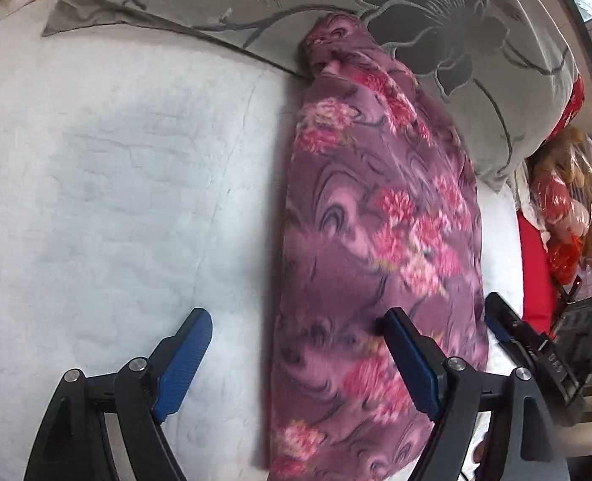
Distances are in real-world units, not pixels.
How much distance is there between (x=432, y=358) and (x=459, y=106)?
1.030ft

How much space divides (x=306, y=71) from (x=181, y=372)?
22.8cm

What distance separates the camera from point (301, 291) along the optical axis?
121 mm

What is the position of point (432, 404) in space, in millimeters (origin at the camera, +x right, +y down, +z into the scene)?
(42, 50, 59)

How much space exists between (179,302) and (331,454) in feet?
0.368

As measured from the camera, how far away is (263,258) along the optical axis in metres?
0.133

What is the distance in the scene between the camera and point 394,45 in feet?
0.631

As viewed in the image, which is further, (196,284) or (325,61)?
(325,61)

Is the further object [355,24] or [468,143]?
[468,143]

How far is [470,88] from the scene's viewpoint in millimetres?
221

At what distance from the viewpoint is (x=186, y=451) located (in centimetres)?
9.2

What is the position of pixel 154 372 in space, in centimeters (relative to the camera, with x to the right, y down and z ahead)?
(-4.5, 4.1, 6.5)

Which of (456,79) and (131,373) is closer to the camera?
(131,373)

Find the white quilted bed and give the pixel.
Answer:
[121, 185]

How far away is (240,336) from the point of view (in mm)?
119

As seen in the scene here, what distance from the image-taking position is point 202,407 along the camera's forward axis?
0.102m

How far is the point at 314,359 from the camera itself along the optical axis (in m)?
0.112

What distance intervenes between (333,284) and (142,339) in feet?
0.307
